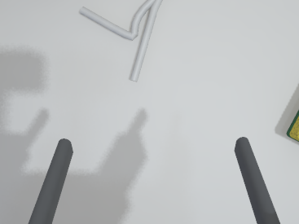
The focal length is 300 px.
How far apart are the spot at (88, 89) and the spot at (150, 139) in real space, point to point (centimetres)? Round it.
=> 7 centimetres
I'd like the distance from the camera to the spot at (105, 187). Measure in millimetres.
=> 251 millimetres
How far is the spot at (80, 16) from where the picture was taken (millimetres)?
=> 254 millimetres
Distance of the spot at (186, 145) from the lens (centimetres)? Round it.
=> 24 centimetres
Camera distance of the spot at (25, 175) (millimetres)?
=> 258 millimetres
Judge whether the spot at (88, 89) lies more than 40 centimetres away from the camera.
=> Nope
